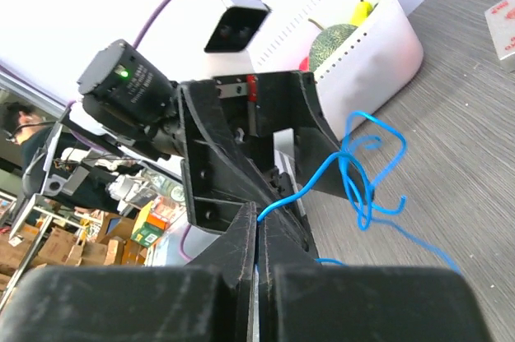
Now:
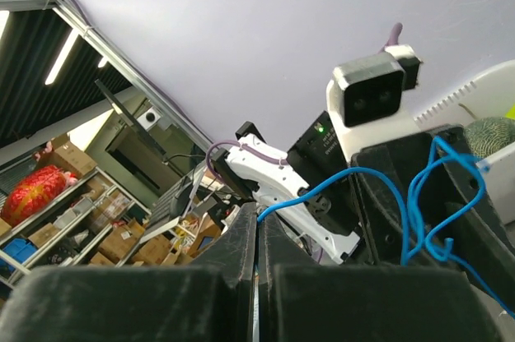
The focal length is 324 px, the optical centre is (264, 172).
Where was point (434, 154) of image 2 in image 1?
moved
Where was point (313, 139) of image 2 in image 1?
moved
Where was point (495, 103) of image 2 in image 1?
[339, 14]
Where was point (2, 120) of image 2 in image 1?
out of view
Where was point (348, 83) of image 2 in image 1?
moved
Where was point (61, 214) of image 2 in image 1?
out of view
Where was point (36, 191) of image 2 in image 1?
out of view
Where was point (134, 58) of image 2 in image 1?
out of view
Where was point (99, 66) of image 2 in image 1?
out of view
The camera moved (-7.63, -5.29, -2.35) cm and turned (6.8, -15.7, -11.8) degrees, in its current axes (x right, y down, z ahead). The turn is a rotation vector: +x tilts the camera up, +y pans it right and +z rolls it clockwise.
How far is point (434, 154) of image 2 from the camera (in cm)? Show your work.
Match in image 1: it moved, so can't triangulate
Depth by eye ≈ 20.4 cm
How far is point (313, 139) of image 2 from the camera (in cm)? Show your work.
Match in image 1: it moved, so can't triangulate
Depth by eye ≈ 29.3 cm
